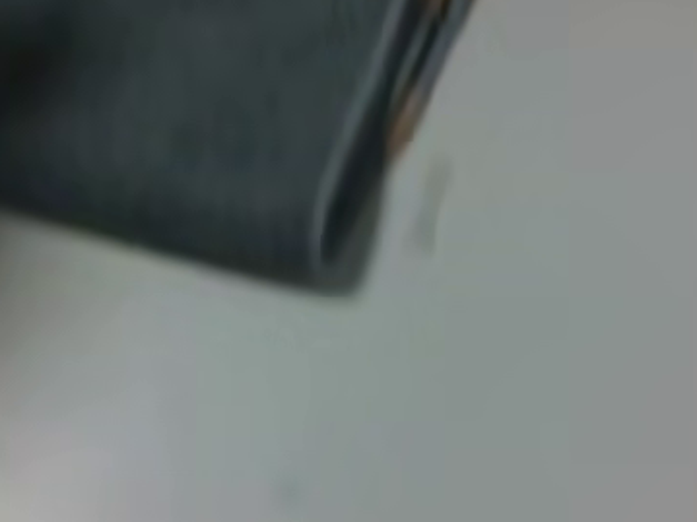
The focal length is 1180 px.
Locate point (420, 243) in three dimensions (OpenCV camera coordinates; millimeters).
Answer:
(28, -7, 457)

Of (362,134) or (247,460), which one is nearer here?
(247,460)

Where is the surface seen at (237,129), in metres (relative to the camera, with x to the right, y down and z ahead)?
(-0.044, -0.052, 0.466)

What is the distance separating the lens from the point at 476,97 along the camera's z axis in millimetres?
488

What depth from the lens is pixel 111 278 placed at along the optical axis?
45.1cm

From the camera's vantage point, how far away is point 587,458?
415mm

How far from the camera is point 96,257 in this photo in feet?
1.50

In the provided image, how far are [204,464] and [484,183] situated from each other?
155mm

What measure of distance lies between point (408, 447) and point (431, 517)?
0.03m

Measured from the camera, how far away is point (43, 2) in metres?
0.50

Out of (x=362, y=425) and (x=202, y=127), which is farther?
(x=202, y=127)

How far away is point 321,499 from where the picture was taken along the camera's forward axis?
41.0 cm

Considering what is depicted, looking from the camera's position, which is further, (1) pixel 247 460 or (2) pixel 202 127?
(2) pixel 202 127

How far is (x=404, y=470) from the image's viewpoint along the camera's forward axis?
414 mm

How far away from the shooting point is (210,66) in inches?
18.96

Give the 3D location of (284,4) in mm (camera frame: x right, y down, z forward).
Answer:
(-27, -107, 495)

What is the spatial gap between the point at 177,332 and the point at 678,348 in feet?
0.60

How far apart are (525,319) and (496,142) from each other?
7.9 centimetres

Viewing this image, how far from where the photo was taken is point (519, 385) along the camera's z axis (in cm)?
42.9

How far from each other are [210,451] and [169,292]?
6.6 centimetres
